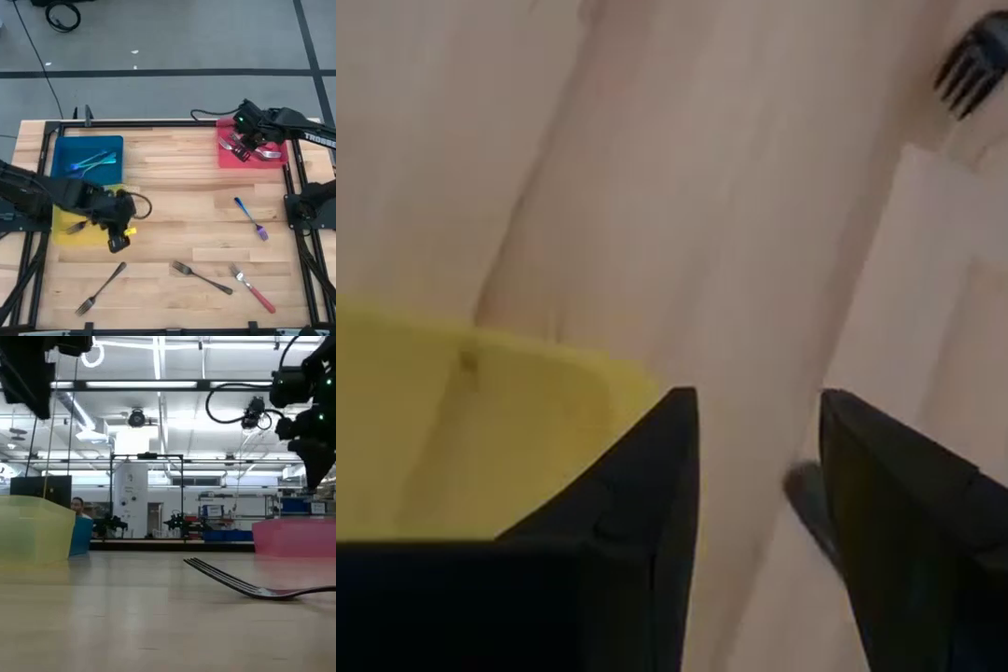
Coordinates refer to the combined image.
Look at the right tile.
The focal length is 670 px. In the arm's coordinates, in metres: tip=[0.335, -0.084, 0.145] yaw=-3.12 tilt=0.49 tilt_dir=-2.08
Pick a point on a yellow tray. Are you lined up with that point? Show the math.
Yellow tray: at (361, 395)
Going straight down, the gripper lands at: (637, 385)
Offset right in the picture ~ -0.098 m
Offset up in the picture ~ -0.003 m
Picture right, in the arm's axes = (cos(yaw), sin(yaw)) = (cos(-3.12), sin(-3.12)) = (-1.000, -0.022)
Picture up, in the arm's axes = (-sin(yaw), cos(yaw)) = (0.022, -1.000)
Move = offset right * picture right + offset up * picture up = -0.098 * (-1.000, -0.022) + (-0.003) * (0.022, -1.000) = (0.098, 0.005) m
New position = tip + move = (0.335, -0.084) + (0.098, 0.005) = (0.433, -0.079) m
Distance to move = sqrt(0.098**2 + 0.005**2) = 0.098 m
Lined up (within 0.02 m)? 0.098 >= 0.02, so no
